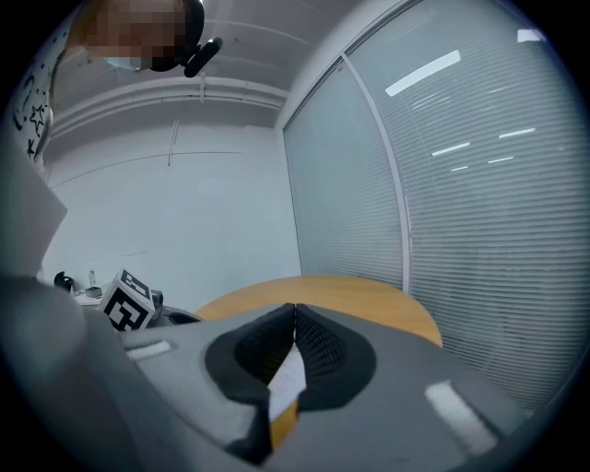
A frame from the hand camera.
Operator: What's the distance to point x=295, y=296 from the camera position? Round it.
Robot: 2 feet
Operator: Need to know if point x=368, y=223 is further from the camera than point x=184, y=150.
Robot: no
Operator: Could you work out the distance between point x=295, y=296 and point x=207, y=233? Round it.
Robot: 4 feet
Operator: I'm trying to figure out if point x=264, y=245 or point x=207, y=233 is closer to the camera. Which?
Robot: point x=207, y=233
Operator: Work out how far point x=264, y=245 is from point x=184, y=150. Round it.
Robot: 5 feet
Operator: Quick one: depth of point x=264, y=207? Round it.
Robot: 5 feet
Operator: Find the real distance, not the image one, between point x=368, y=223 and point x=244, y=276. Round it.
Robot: 4 feet
